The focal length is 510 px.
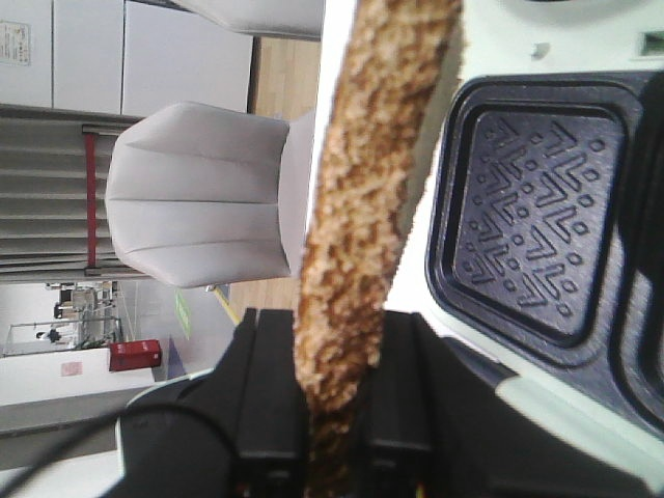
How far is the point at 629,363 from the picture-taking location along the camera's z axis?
21.0 centimetres

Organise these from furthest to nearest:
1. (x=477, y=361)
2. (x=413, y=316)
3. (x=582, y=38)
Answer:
(x=477, y=361), (x=582, y=38), (x=413, y=316)

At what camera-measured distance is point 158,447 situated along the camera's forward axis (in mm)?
71

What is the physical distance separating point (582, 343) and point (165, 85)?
2.88 m

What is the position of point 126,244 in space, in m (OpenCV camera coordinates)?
(-0.549, 0.049, 1.356)

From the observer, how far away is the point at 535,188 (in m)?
0.26

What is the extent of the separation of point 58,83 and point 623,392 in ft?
9.53

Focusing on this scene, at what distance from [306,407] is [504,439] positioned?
0.103 feet

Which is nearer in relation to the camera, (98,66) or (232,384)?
(232,384)

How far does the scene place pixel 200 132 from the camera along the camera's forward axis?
134.3cm

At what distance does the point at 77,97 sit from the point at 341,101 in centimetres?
294.4

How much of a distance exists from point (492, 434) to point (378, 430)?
1.7cm

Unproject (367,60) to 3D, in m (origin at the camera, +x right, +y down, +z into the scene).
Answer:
(0.005, -0.024, 0.073)

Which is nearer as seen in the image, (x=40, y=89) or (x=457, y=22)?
(x=457, y=22)

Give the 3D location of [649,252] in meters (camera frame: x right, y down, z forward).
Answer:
(0.126, 0.011, 0.203)

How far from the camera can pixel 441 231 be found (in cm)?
31.5

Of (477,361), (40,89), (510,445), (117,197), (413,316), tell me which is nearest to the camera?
(510,445)

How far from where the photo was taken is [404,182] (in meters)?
0.08

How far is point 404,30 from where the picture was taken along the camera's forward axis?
7.1cm

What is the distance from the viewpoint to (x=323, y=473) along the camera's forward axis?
0.09 m

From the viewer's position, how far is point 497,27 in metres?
0.27

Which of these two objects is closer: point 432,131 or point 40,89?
point 432,131

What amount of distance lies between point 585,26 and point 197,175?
1.28m
